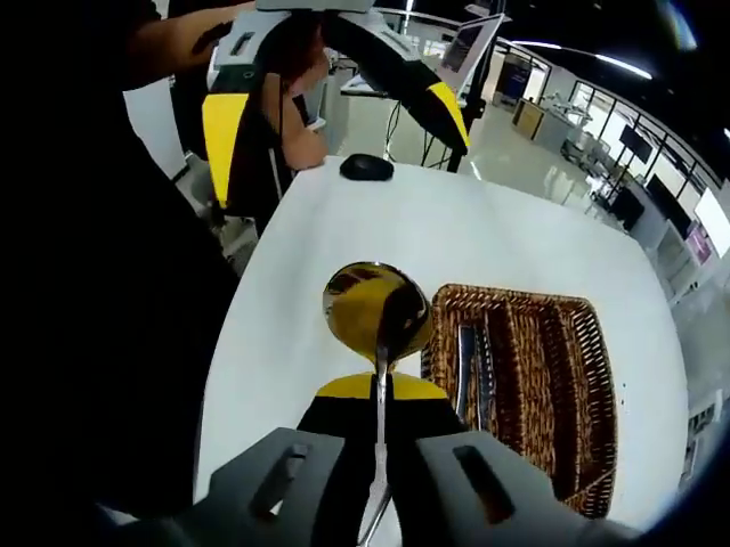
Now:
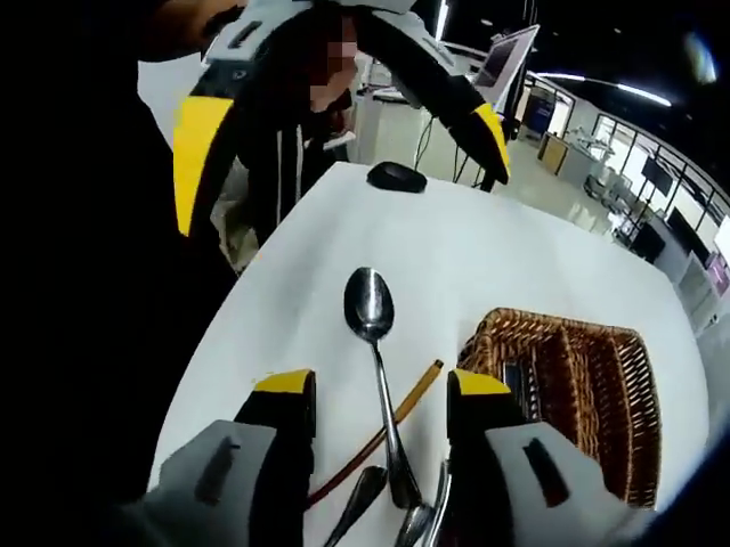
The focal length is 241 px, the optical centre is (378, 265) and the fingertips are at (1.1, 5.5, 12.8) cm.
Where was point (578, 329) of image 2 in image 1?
[523, 298]
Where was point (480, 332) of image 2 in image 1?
[433, 303]
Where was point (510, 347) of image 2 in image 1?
[464, 312]
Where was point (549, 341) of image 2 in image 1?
[497, 308]
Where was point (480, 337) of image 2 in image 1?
[433, 307]
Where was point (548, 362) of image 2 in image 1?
[498, 325]
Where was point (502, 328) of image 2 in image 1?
[455, 299]
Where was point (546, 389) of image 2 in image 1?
[496, 346]
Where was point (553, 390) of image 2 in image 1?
[500, 347]
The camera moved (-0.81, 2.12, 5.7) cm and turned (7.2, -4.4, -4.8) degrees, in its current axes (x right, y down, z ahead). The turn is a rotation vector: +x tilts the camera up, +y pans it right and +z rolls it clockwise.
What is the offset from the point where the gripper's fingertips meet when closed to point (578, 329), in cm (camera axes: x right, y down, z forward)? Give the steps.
Match in image 1: (523, 298)
Lens distortion: too large to triangulate
Depth by eye ≈ 16.5 cm
Right of the camera ≈ 19.3 cm
Down from the camera ≈ 6.2 cm
Offset = (right, down, depth) - fingertips = (19.3, 6.2, 16.5) - (1.1, 5.5, 12.8) = (18.2, 0.7, 3.7) cm
If I closed now, would that point be between the fingertips? no
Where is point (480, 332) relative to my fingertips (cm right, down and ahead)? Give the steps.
Match in image 1: (433, 303)
Lens distortion: too large to triangulate
Depth by eye ≈ 15.6 cm
Right of the camera ≈ 7.3 cm
Down from the camera ≈ 4.8 cm
Offset = (right, down, depth) - fingertips = (7.3, 4.8, 15.6) - (1.1, 5.5, 12.8) = (6.2, -0.7, 2.8) cm
If I closed now, would that point be between the fingertips? no
